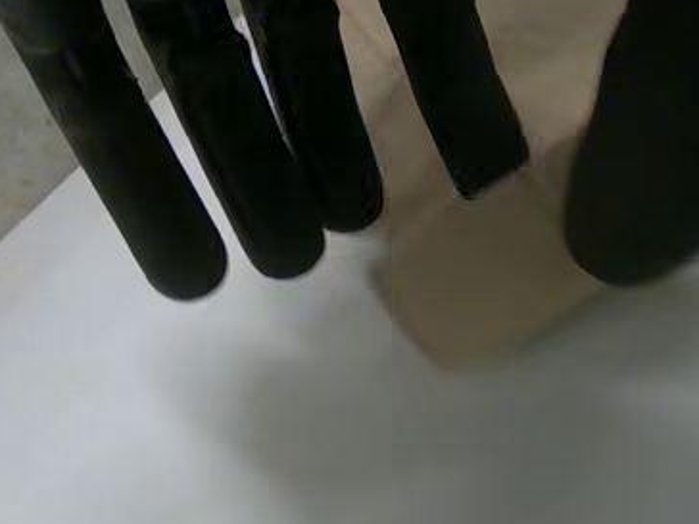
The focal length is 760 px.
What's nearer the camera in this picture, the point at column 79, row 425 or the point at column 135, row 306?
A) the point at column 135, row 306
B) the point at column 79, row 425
B
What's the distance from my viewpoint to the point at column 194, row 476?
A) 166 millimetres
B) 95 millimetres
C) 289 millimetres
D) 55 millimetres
A
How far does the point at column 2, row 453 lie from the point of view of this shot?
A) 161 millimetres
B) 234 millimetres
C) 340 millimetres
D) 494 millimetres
B
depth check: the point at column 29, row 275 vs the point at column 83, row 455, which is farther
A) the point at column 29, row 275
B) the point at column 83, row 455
A
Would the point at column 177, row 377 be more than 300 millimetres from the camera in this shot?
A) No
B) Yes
A
